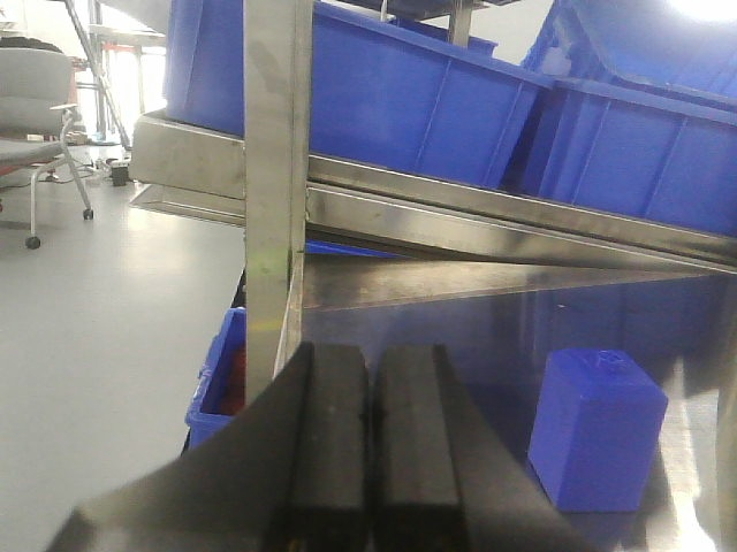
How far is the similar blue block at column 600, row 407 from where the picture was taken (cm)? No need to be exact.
It's about 28cm away.
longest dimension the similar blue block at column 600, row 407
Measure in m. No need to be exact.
Probably 0.08m.
